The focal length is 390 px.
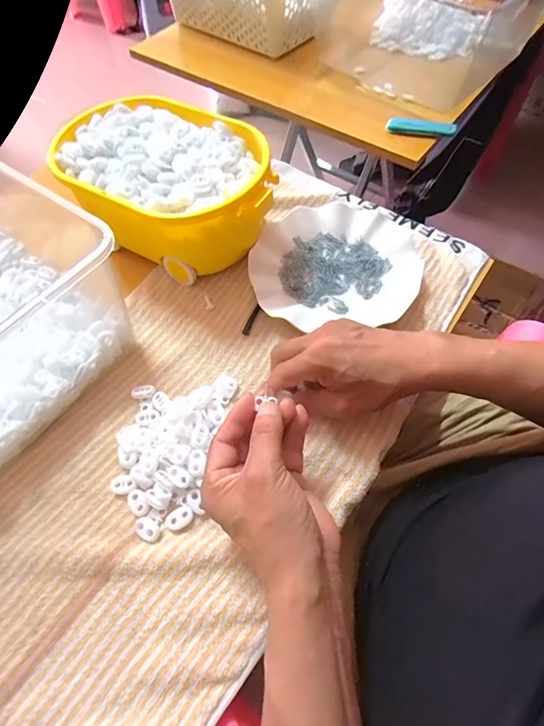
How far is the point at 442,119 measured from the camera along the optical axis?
0.60 meters

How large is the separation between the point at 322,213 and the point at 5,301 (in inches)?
14.21

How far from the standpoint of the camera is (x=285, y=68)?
0.69 metres

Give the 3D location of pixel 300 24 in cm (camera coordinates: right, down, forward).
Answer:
(5.0, -57.9, 66.8)

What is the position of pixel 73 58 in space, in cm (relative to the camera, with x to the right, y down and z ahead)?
(-97.0, -148.7, 190.2)

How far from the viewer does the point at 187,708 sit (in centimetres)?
26.6

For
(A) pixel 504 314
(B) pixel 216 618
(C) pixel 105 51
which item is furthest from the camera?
(C) pixel 105 51

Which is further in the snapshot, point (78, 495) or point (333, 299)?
point (333, 299)

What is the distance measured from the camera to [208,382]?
0.39 metres

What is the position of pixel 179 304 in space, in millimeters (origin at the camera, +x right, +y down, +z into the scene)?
(-103, -65, 435)

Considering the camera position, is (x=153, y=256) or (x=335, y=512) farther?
(x=153, y=256)

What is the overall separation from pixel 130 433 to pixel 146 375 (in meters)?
0.06

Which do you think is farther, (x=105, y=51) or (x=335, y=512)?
(x=105, y=51)

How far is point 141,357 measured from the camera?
406 mm

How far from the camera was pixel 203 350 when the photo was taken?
1.332ft

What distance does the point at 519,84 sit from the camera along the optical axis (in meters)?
1.29

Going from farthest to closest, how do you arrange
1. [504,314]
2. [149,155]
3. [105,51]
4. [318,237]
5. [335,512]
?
[105,51] → [504,314] → [318,237] → [149,155] → [335,512]

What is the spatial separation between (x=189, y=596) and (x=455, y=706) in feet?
0.61

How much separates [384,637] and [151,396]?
27.4 centimetres

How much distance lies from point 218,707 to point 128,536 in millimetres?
135

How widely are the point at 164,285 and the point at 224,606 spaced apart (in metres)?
0.33

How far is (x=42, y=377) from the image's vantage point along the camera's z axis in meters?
0.35

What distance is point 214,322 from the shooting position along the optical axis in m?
0.42
